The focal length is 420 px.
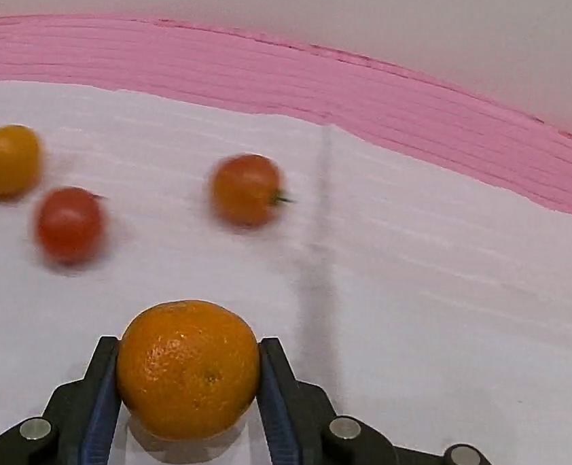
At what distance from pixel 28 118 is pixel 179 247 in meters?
0.15

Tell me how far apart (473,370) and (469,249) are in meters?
0.08

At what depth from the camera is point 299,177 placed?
0.735 ft

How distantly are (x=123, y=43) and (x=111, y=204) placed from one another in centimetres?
20.5

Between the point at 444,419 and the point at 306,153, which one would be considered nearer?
the point at 444,419

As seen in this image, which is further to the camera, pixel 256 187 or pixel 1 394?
pixel 256 187

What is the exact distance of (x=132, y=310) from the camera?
147mm

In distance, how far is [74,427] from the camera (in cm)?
6.9

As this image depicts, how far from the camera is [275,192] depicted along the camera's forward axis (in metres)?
0.18

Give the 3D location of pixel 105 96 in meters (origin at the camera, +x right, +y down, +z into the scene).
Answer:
(-0.117, -0.093, 0.251)

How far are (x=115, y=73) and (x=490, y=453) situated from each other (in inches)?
12.69

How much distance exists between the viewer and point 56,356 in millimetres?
126

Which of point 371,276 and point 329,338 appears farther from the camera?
point 371,276

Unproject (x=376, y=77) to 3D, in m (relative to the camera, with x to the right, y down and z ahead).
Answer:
(0.086, -0.136, 0.350)

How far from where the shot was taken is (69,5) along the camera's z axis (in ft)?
1.14

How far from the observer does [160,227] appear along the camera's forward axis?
180mm

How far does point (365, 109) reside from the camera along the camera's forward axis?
30.2 cm

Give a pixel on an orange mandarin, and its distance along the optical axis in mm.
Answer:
[188, 369], 94 mm
